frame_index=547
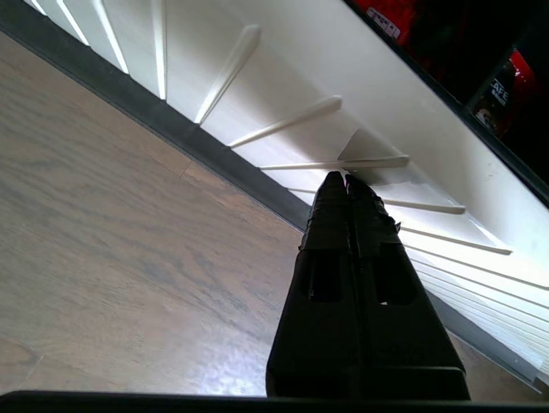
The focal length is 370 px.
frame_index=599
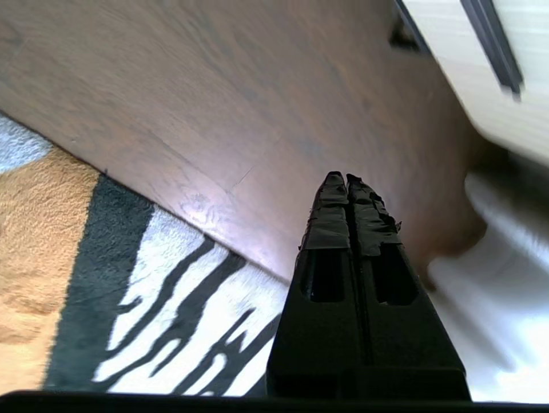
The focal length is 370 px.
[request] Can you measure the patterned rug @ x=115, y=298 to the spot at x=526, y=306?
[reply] about 30.9 inches
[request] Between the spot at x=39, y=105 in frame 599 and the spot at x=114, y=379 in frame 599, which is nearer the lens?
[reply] the spot at x=39, y=105 in frame 599
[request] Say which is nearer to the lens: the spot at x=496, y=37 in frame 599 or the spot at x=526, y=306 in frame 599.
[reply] the spot at x=496, y=37 in frame 599
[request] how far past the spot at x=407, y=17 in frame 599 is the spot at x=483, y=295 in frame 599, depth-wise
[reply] about 11.9 inches
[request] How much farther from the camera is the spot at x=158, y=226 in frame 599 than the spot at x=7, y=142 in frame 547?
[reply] 7.6 inches
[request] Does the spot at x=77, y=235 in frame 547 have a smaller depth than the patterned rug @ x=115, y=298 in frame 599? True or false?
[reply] true
